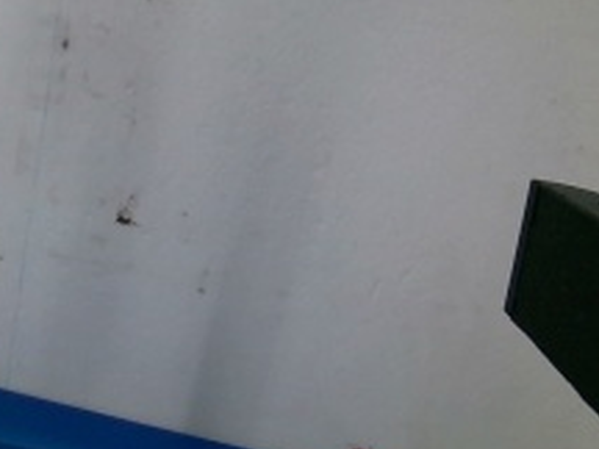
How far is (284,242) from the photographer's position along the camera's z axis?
0.247 metres

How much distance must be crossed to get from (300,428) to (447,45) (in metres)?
0.163

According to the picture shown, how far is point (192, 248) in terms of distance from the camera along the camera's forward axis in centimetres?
24.6

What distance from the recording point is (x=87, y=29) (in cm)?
23.4

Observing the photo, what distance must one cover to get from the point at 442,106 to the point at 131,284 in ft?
0.470

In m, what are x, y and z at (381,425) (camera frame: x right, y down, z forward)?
(0.032, 0.081, 0.257)

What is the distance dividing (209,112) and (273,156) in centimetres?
3.1

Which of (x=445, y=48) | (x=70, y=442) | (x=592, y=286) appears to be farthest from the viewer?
(x=445, y=48)

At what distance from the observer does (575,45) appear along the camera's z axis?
24.4 cm

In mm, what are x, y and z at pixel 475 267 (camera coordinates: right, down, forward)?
(67, 16, 252)

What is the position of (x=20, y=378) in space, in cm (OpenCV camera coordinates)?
(-12.1, 6.8, 24.8)

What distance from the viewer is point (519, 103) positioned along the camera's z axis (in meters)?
0.246

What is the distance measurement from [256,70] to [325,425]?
5.79 inches

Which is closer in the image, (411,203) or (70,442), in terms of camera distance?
(70,442)

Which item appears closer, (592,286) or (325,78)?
(592,286)

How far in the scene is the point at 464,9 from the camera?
241 mm

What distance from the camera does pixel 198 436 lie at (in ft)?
0.831

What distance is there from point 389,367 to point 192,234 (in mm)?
95

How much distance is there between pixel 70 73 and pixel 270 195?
9.7cm

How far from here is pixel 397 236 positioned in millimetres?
249

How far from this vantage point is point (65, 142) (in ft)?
0.781

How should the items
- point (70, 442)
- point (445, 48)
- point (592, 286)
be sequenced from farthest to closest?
point (445, 48) > point (70, 442) > point (592, 286)
